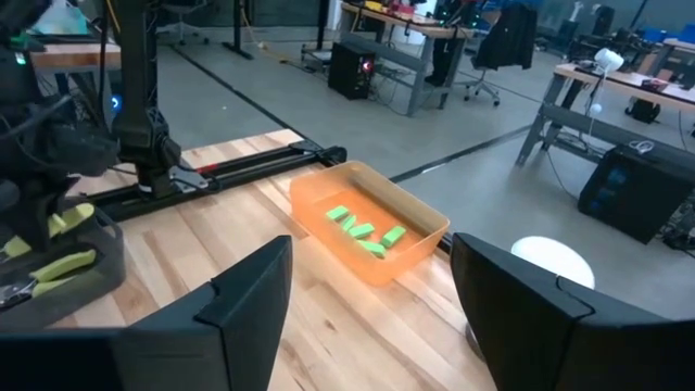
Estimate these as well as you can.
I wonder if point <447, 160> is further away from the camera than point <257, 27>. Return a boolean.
false

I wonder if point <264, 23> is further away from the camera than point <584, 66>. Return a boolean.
true

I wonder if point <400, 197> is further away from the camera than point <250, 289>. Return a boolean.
true

